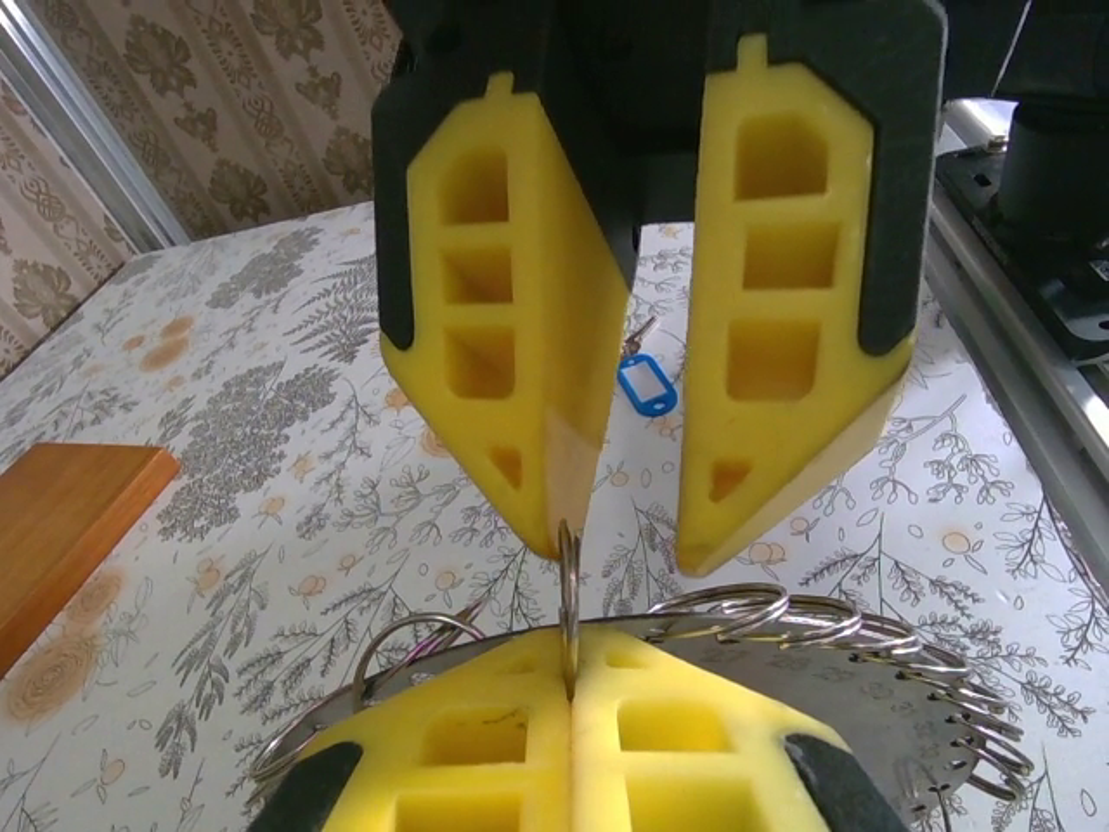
[request] To pick up the blue tag, how wide is it across?
[A] 0.024 m
[B] 0.005 m
[C] 0.050 m
[D] 0.011 m
[reply] [A]
[request] What depth does the camera see the blue tag at?
[A] 1.959 m
[B] 1.108 m
[C] 0.355 m
[D] 0.627 m
[reply] [C]
